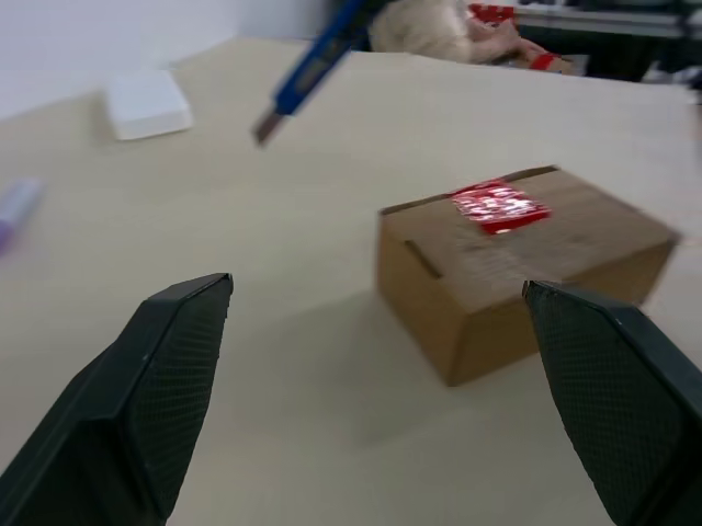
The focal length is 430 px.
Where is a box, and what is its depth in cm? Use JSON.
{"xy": [452, 278], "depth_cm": 22.1}
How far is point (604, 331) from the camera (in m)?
0.07
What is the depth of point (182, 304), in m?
0.07
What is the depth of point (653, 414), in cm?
6.2
